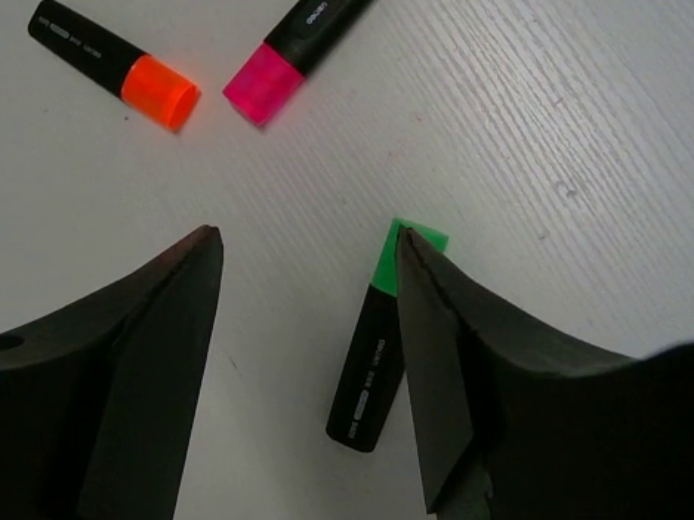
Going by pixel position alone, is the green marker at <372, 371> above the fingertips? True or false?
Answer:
false
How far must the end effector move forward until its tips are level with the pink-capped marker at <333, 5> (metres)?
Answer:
0.15
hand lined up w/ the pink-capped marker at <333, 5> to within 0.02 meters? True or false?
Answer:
false
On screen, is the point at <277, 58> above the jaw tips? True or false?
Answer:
true
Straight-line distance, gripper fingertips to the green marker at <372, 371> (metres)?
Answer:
0.13
